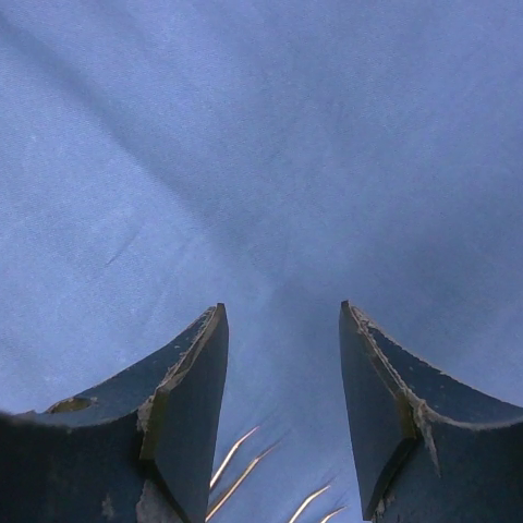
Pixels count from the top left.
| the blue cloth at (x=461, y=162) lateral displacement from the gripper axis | 73 millimetres to the right |
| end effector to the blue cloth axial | 72 millimetres |
